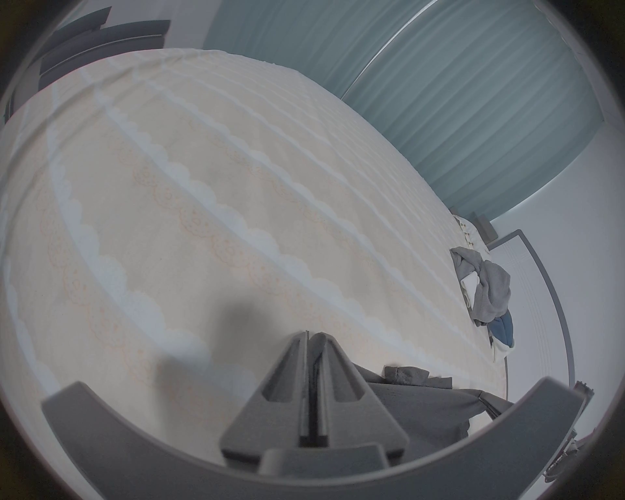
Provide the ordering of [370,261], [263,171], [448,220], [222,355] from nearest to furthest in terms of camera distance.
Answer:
[222,355], [263,171], [370,261], [448,220]

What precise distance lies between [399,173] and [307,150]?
0.410 meters

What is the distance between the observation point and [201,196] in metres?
0.100

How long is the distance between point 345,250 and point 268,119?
209 mm

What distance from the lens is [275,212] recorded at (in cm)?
12.9

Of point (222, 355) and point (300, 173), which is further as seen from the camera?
point (300, 173)

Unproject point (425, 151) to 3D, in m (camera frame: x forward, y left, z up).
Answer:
(1.017, -0.866, 0.751)

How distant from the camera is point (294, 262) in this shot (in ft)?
0.385

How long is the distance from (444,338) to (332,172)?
0.952 feet

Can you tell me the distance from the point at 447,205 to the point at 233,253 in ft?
5.809

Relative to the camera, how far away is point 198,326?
7.0cm

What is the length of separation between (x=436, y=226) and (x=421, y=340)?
0.424 m

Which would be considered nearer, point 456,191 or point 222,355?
point 222,355

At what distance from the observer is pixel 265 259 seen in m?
0.107

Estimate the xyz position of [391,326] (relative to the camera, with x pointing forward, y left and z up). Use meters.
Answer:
(0.141, -0.075, -0.072)

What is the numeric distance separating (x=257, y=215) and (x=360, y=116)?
102.8cm

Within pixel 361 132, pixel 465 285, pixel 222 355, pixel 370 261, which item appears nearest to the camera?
pixel 222 355

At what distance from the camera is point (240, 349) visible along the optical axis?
0.076 metres

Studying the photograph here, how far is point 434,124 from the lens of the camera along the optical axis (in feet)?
2.821

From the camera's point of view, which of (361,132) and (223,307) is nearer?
(223,307)

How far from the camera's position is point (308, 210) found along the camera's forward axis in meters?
0.150

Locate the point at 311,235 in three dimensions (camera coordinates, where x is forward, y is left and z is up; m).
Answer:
(0.138, 0.000, 0.012)

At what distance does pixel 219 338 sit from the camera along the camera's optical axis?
73 millimetres
